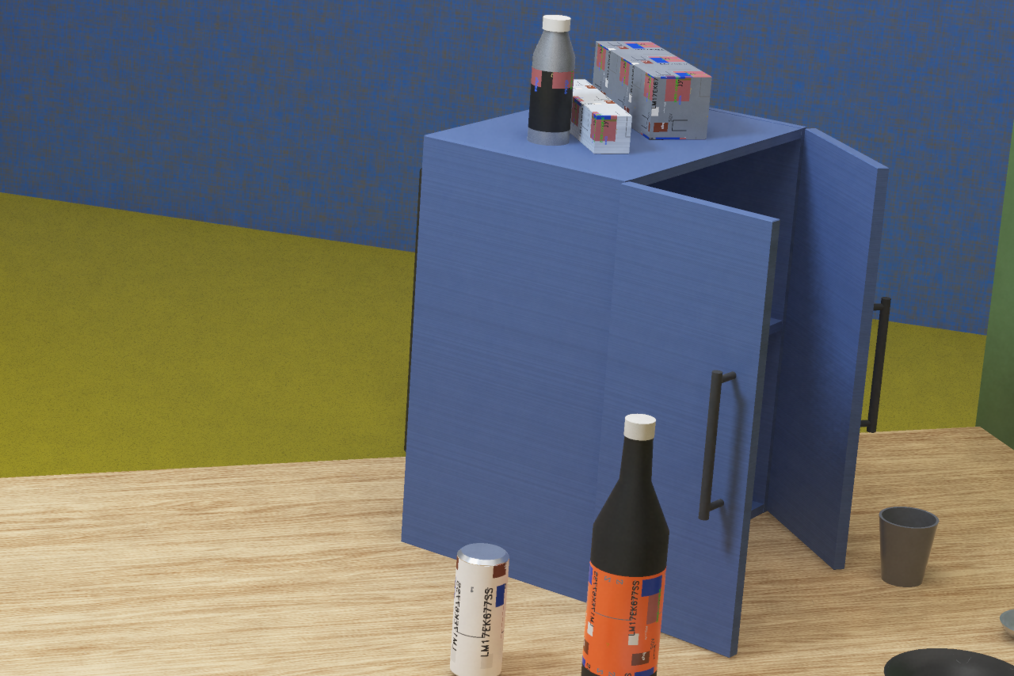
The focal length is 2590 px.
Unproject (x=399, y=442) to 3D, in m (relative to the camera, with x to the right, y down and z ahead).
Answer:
(-0.211, 0.205, 5.094)

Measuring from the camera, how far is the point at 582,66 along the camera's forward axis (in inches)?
242.90

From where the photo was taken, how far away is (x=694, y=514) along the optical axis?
107.21 inches

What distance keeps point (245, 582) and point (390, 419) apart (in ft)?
7.790

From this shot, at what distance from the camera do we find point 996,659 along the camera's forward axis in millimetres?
2726

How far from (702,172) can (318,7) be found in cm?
335.4

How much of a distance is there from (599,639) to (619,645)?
2.2cm

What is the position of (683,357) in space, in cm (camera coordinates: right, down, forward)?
(18.3, 2.0, 269.3)

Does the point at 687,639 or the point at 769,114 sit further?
the point at 769,114

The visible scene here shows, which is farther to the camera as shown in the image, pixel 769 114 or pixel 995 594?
pixel 769 114

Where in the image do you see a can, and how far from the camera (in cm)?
(479, 610), 261.1 cm

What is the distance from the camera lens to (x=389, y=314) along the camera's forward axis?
19.382ft

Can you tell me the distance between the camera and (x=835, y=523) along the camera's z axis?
117.18 inches

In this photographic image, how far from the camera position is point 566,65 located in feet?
9.255

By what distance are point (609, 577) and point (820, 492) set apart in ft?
1.765

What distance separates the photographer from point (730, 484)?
268.6 cm

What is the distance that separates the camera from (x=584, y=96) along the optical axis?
2896 millimetres
